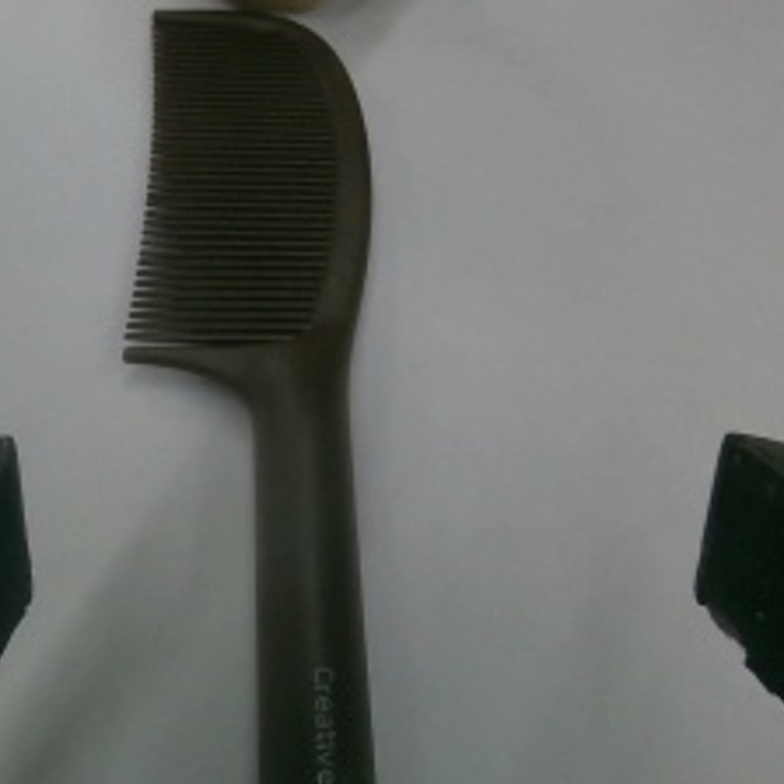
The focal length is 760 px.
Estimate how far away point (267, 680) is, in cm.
13.0
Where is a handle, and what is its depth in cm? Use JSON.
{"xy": [316, 775], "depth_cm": 11.9}
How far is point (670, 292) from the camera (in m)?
0.191
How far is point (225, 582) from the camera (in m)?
0.146
